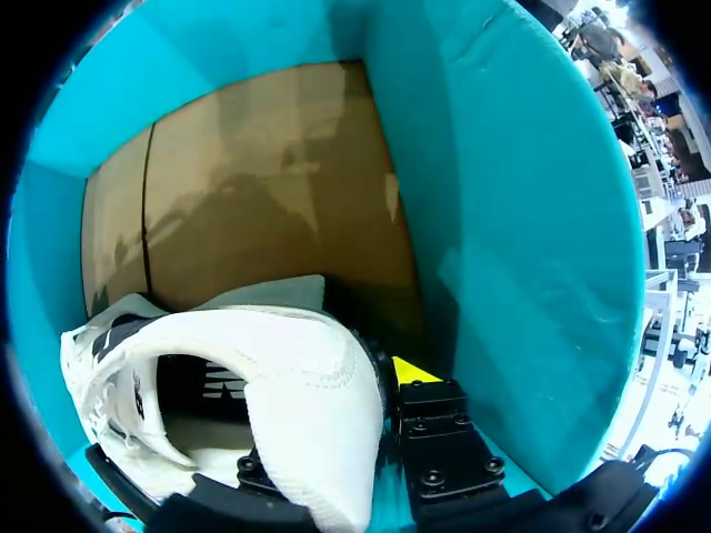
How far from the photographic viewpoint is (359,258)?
5.85 inches

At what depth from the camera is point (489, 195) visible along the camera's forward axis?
2.80 inches

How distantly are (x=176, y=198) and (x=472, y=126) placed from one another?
0.20m

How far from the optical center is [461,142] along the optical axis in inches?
2.98

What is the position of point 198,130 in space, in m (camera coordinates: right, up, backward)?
(-0.142, 0.117, -0.125)

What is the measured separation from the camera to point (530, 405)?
0.202ft

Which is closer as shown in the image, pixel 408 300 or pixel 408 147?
pixel 408 147

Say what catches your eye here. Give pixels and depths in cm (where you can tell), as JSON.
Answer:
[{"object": "shoebox", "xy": [522, 245], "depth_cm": 6.1}, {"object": "shoe", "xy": [289, 366]}]

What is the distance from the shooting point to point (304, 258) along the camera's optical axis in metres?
0.14

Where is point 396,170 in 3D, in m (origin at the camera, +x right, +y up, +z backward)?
(0.017, 0.070, -0.148)

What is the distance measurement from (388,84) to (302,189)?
92mm

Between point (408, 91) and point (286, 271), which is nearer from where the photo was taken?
point (408, 91)

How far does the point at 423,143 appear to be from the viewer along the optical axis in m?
0.10

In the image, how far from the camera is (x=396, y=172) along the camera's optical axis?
0.487 ft

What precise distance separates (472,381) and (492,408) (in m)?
0.02

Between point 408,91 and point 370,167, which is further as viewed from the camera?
point 370,167

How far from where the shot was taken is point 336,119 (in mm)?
143

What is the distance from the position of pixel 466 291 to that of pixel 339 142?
0.416 ft
